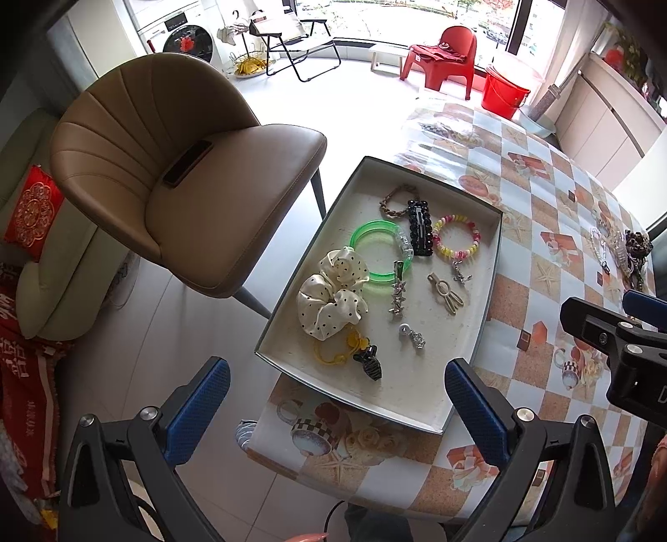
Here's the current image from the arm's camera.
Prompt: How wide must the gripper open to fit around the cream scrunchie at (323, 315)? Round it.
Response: I'd put it at 7 centimetres.

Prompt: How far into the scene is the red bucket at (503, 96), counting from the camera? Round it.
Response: About 104 centimetres from the camera.

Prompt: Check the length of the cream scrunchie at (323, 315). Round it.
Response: Roughly 10 centimetres at its longest.

